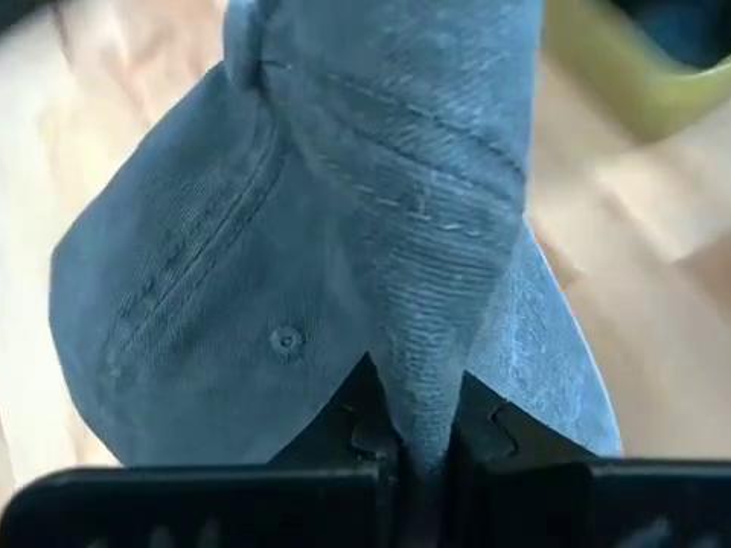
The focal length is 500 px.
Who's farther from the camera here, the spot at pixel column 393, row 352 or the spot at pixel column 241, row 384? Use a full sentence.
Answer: The farther one is the spot at pixel column 241, row 384.
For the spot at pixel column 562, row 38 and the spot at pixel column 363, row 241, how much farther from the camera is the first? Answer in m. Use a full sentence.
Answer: The spot at pixel column 562, row 38 is 0.216 metres farther back.
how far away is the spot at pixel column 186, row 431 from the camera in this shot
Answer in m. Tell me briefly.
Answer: Looks like 0.120 metres.
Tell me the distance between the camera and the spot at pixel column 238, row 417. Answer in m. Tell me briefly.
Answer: Roughly 0.115 metres.
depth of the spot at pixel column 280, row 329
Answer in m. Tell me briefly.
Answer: About 0.109 metres from the camera.
